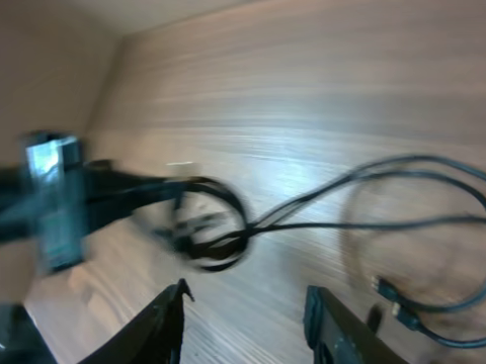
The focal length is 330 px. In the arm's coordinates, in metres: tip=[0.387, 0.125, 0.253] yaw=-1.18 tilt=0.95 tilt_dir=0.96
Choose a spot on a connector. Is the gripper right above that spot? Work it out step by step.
Connector: pixel (404, 313)
Spot straight below the gripper: (430, 296)
Gap right in the picture ≈ -0.025 m
Gap up in the picture ≈ -0.016 m
Picture right, in the arm's axes = (cos(yaw), sin(yaw)) = (cos(-1.18), sin(-1.18)) = (0.381, -0.925)
Picture up, in the arm's axes = (-sin(yaw), cos(yaw)) = (0.925, 0.381)
Move = gap right * picture right + gap up * picture up = -0.025 * (0.381, -0.925) + (-0.016) * (0.925, 0.381) = (-0.024, 0.017) m
Goal = tip + move = (0.387, 0.125) + (-0.024, 0.017) = (0.363, 0.142) m
Distance to move = sqrt((-0.024)^2 + 0.017^2) = 0.029 m
Lined up (within 0.02 m)? 0.029 >= 0.02, so no
